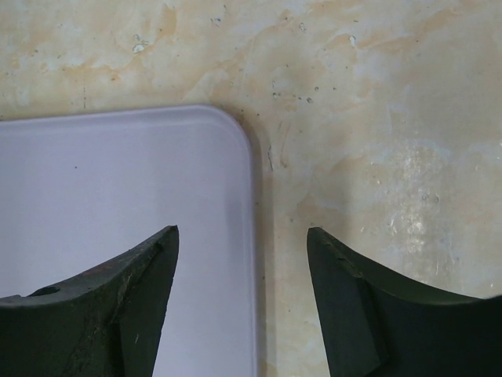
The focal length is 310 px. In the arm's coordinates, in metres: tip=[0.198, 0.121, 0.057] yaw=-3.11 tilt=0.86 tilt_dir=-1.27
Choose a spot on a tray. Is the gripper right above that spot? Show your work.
Tray: at (91, 184)
Where the gripper would land: (266, 219)
Offset right in the image ~ -0.131 m
Offset up in the image ~ 0.020 m
Image right, in the arm's axes = (cos(yaw), sin(yaw)) = (cos(-3.11), sin(-3.11)) = (-1.000, -0.032)
Image up, in the arm's axes = (-sin(yaw), cos(yaw)) = (0.032, -1.000)
Move = offset right * image right + offset up * image up = -0.131 * (-1.000, -0.032) + 0.020 * (0.032, -1.000) = (0.132, -0.016) m
Goal = tip + move = (0.198, 0.121) + (0.132, -0.016) = (0.330, 0.105) m
Length of the move = sqrt(0.132**2 + (-0.016)**2) = 0.133 m
Lined up (within 0.02 m)? 0.133 >= 0.02, so no
